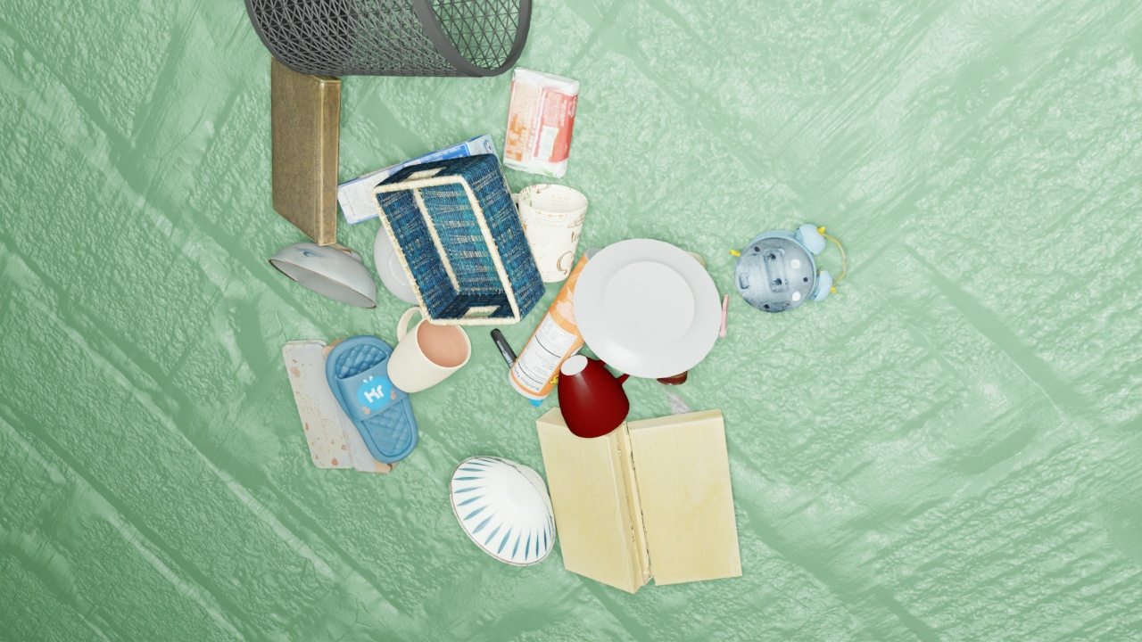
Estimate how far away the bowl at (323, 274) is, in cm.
110.4
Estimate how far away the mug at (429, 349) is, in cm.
112.3
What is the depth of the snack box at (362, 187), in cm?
101.7
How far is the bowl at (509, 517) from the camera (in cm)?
116.6
